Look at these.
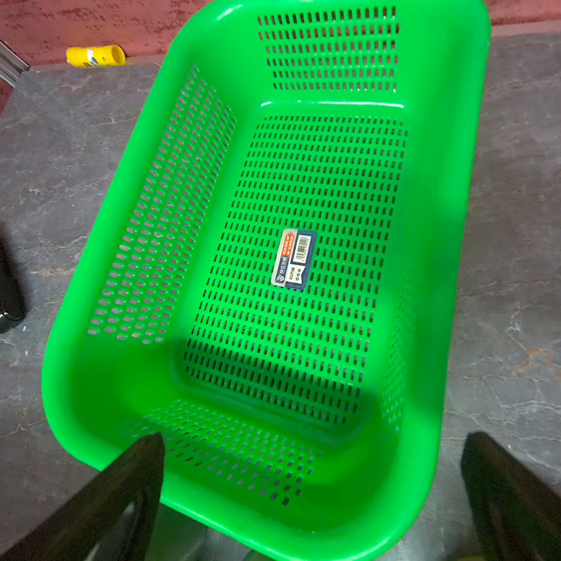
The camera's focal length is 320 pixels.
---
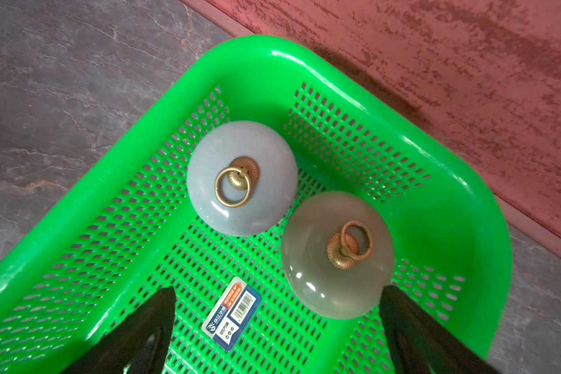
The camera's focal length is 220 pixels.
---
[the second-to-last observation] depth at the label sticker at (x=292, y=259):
30.3cm
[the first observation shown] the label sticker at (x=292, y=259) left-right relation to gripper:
Left
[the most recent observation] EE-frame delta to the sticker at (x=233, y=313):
Left: 4.1cm, down: 11.8cm and forward: 7.2cm
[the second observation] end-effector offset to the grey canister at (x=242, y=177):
Left: 2.2cm, up: 2.4cm and forward: 6.6cm
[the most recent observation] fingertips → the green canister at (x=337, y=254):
6.1cm
